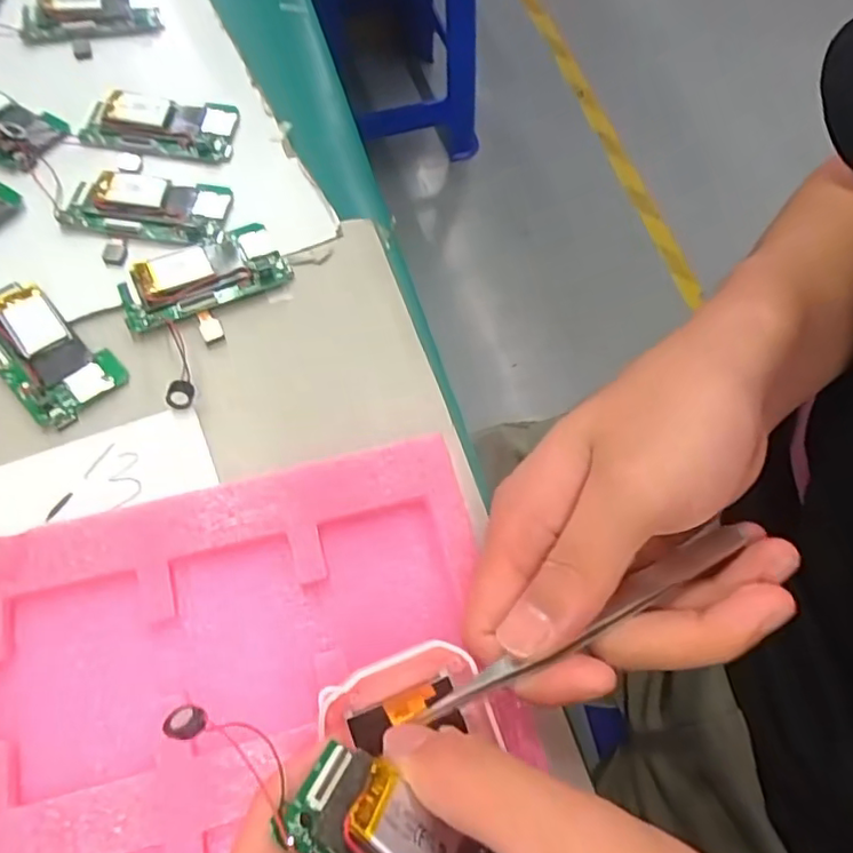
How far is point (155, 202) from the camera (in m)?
0.303
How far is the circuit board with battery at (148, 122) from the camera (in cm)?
33.3
